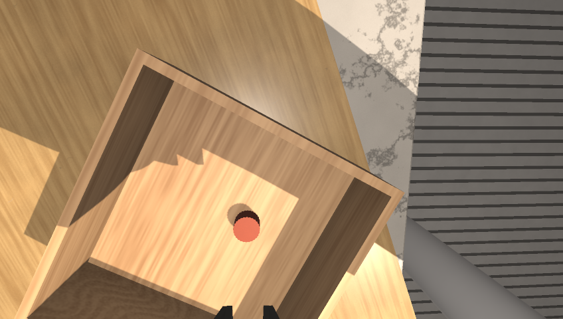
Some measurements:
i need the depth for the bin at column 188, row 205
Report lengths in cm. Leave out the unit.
24.5

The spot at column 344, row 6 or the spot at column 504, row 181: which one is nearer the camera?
spot at column 344, row 6

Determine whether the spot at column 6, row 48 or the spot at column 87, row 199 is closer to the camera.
spot at column 87, row 199

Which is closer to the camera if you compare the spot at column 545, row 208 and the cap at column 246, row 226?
cap at column 246, row 226

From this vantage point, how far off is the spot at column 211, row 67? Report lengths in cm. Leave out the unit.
23.0

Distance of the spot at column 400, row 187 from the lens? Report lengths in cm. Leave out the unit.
26.0

